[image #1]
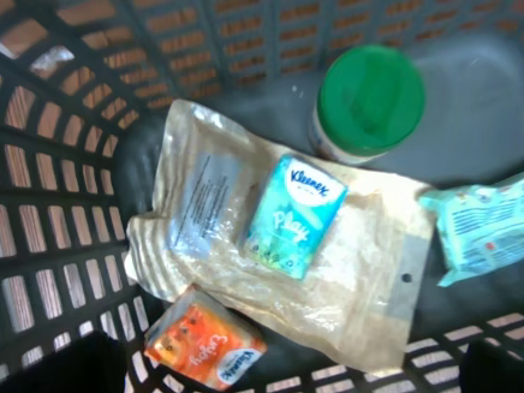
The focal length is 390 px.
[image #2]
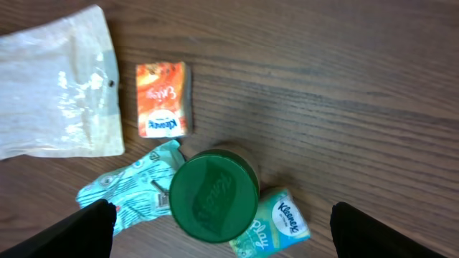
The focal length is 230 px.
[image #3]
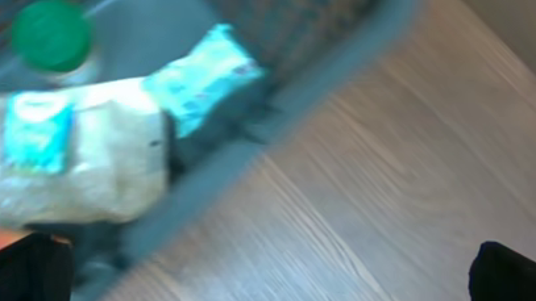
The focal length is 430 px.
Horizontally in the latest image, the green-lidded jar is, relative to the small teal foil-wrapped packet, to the left.
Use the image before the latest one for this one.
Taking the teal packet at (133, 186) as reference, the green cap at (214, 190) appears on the right side in the photo.
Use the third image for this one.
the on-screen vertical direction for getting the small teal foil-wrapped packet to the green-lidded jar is up
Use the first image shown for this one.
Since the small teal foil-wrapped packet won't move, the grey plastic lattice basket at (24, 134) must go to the right in the image to meet it.
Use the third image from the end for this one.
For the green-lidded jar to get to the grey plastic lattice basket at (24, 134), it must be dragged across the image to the left.
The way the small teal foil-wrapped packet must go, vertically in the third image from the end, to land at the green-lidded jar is up.
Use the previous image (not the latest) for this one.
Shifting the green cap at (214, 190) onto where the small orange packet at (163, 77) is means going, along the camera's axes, 0.054 m to the left, 0.095 m up and 0.064 m forward.
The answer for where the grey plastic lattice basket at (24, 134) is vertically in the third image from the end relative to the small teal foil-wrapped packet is up.
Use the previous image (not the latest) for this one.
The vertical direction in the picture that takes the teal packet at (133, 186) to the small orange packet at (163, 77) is up.
